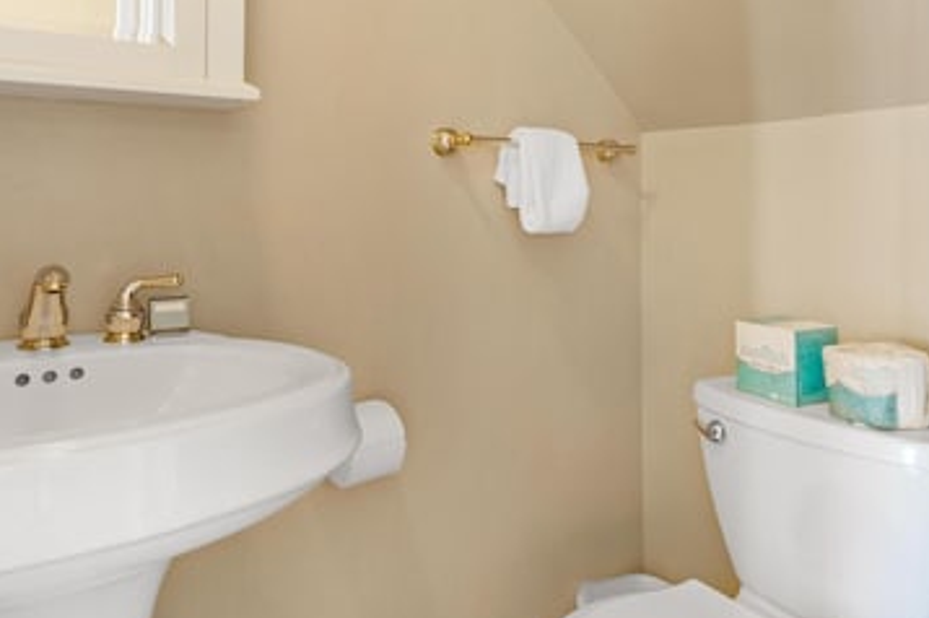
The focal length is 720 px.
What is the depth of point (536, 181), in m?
1.44
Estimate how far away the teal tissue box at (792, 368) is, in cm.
119.9
